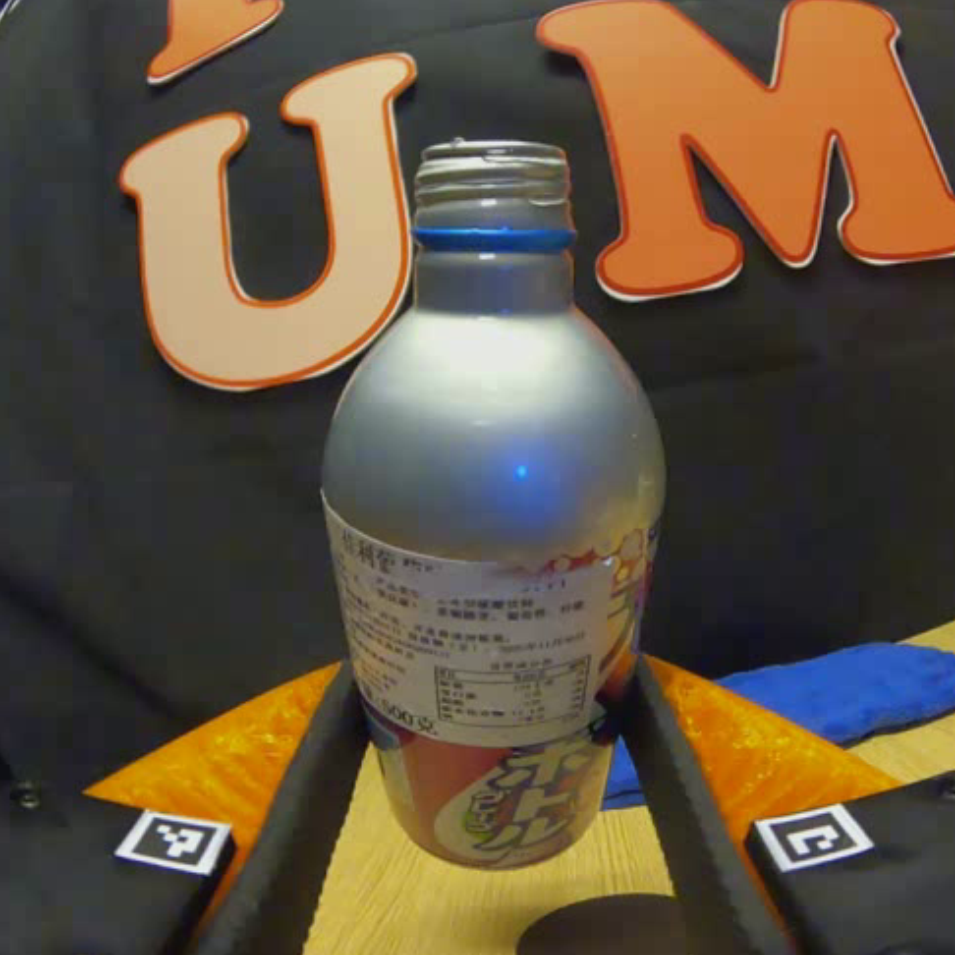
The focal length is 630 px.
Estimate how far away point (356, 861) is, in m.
0.262
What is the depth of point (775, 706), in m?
0.303
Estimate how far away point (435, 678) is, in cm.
9.5
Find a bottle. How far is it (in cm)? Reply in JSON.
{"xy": [494, 452], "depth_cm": 8.3}
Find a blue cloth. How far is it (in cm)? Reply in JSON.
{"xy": [869, 688], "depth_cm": 29.2}
